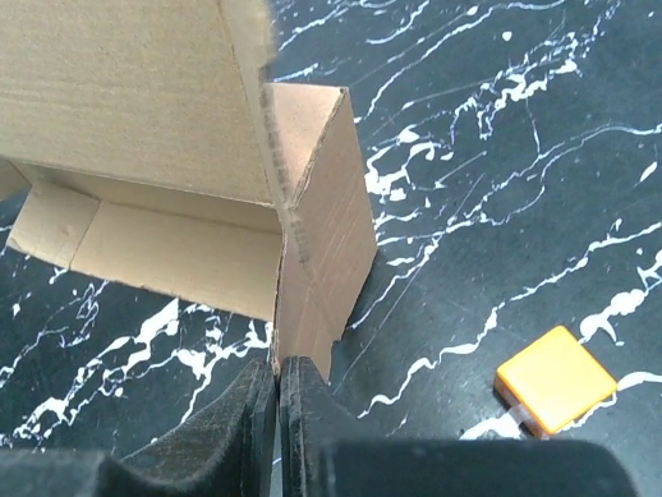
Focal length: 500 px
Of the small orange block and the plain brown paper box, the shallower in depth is the small orange block.
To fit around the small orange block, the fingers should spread three centimetres.
